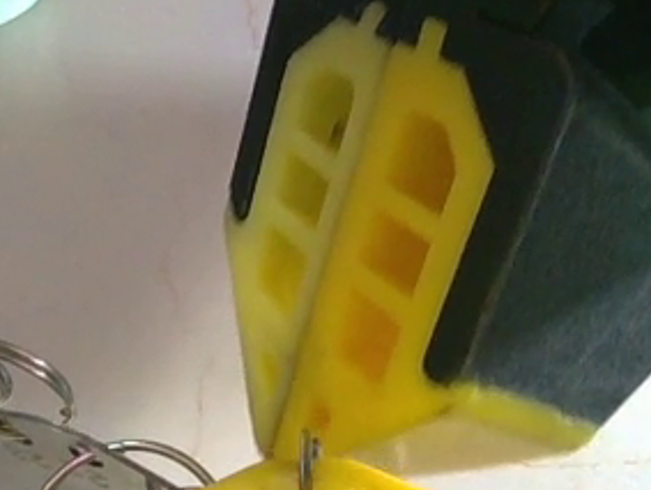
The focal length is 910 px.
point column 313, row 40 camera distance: 11.6 cm.
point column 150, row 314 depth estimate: 34.3 cm.
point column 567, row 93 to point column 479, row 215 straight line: 1.6 cm.
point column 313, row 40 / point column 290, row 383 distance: 4.5 cm.
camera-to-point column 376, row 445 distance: 11.1 cm.
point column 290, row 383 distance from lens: 12.1 cm.
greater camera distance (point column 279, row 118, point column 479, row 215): Point column 279, row 118.
